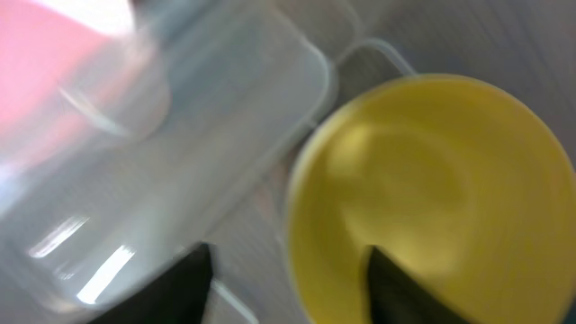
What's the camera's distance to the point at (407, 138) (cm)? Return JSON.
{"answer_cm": 16.4}

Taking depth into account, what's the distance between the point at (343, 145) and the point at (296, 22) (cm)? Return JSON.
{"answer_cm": 8.0}

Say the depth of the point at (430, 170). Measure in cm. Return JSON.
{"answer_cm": 16.7}

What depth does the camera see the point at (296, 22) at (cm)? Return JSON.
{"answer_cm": 17.7}

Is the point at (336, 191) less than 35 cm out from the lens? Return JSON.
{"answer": true}

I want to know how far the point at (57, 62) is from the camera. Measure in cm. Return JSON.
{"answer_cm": 16.1}

